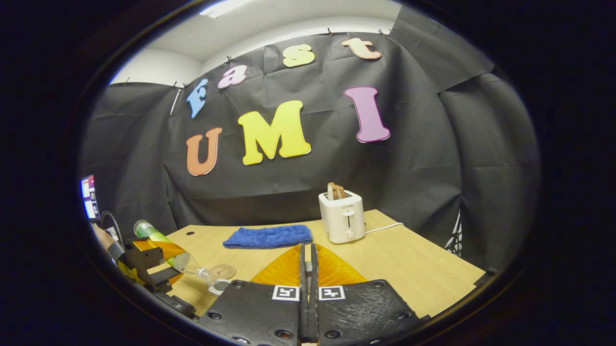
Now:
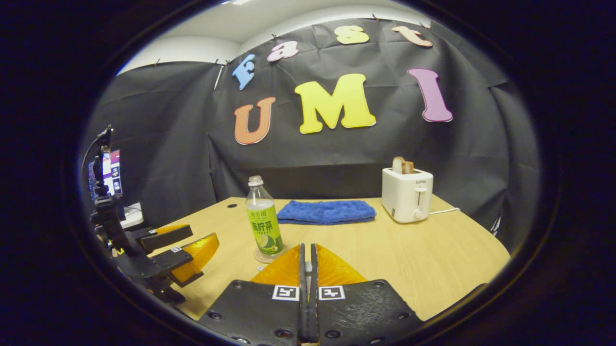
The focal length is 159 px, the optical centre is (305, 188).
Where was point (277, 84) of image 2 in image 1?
[224, 114]
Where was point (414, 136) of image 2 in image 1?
[349, 159]
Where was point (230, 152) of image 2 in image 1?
[184, 182]
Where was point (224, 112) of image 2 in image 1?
[178, 141]
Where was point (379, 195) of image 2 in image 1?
[320, 217]
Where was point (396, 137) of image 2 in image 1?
[331, 162]
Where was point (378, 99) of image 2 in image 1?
[314, 126]
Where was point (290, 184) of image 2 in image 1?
[238, 212]
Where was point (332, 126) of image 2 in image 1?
[271, 156]
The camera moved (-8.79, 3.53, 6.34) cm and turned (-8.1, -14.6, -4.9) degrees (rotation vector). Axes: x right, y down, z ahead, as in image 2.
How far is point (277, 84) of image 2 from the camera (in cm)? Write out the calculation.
In image 1: (224, 114)
Lens distortion: too large to triangulate
Depth by eye: about 77.8 cm
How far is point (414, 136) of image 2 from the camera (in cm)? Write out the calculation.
In image 1: (349, 159)
Lens distortion: too large to triangulate
Depth by eye: about 56.0 cm
